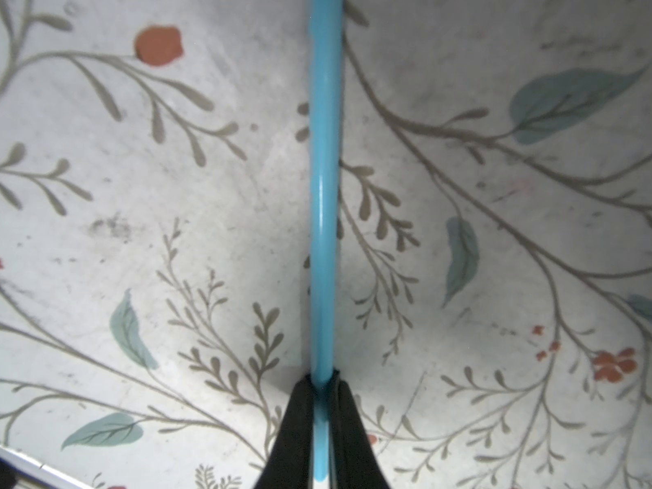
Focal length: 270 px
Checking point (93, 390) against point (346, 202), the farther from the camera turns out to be point (93, 390).
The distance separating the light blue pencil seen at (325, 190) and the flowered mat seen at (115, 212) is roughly 57 millimetres.
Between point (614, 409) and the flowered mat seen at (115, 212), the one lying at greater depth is point (614, 409).
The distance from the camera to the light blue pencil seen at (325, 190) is 69 millimetres.
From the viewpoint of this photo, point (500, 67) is 63 millimetres away.
